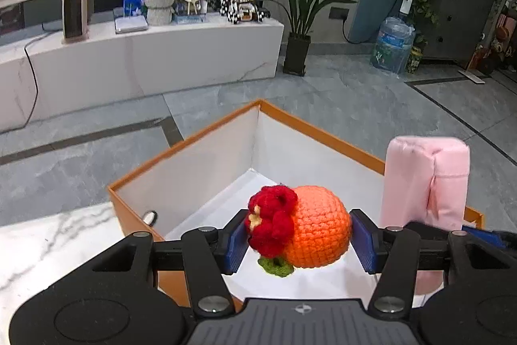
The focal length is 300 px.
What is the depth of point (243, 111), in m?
0.339
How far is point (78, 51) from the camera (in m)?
0.906
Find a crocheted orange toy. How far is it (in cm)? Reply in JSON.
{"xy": [302, 225], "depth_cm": 12.1}
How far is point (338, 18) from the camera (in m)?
1.990
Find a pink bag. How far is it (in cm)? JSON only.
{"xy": [426, 171], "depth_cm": 16.3}
